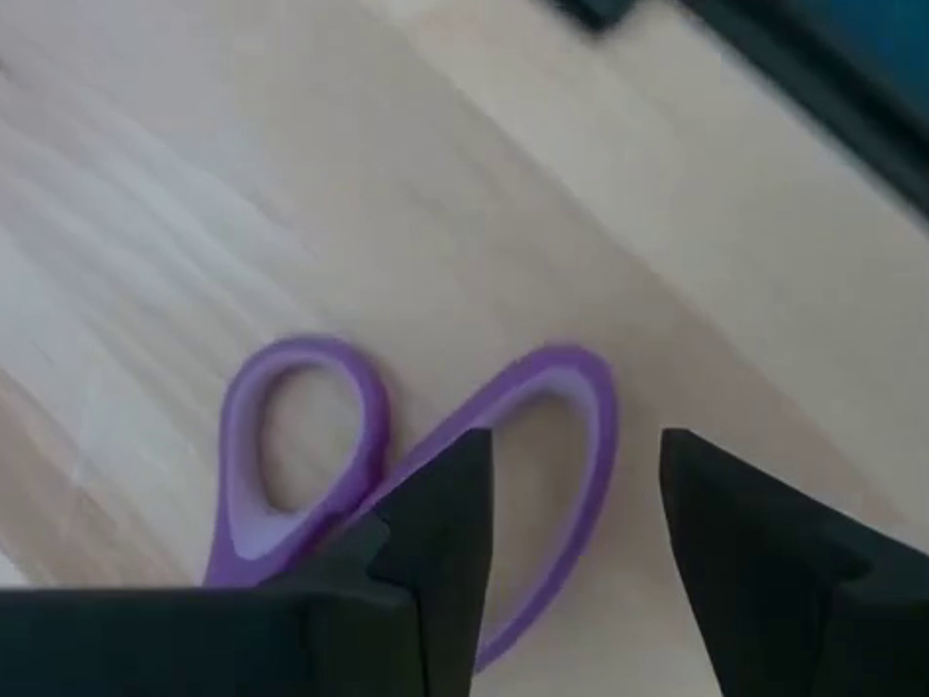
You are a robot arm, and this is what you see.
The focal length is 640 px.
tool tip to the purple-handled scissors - 2.4 inches
